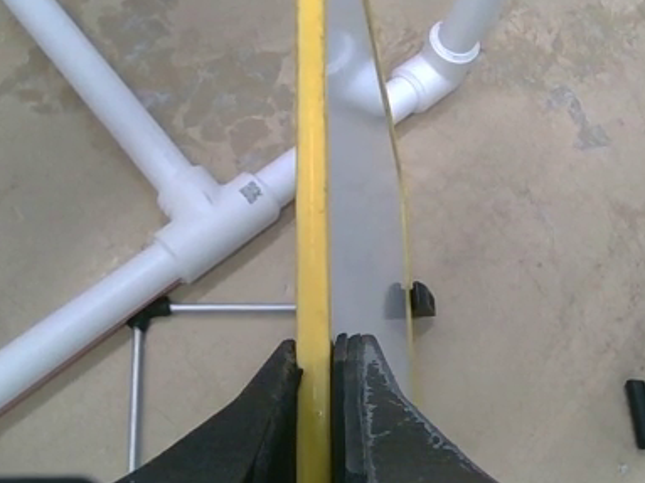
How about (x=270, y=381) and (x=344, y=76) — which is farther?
(x=344, y=76)

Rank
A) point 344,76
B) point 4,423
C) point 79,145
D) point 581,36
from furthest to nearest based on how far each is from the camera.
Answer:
point 581,36 → point 79,145 → point 4,423 → point 344,76

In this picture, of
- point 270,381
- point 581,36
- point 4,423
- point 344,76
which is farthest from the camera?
point 581,36

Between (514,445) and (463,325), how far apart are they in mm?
75

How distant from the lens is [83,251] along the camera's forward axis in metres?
0.413

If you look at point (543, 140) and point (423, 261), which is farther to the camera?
point (543, 140)

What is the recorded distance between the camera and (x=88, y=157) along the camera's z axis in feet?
1.418

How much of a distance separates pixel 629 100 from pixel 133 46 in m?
0.354

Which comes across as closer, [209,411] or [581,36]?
[209,411]

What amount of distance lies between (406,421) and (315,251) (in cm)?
4.2

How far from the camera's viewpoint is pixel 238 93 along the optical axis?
46.6 centimetres

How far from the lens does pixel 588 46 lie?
53.7 cm

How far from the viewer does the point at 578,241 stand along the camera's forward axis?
1.554ft

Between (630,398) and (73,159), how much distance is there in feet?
1.198

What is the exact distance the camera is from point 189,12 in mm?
481

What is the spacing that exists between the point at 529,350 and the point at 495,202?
10.0 centimetres

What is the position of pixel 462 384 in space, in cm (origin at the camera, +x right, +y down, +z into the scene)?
(8.3, 8.5, 42.5)

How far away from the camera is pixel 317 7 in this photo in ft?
0.502

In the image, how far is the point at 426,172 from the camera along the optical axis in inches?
18.56

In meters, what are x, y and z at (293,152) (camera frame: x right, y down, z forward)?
(-0.016, -0.053, 0.433)

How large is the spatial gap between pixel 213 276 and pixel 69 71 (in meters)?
0.145

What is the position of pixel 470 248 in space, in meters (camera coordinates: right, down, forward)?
(0.095, 0.004, 0.458)

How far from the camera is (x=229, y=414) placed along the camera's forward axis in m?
0.104
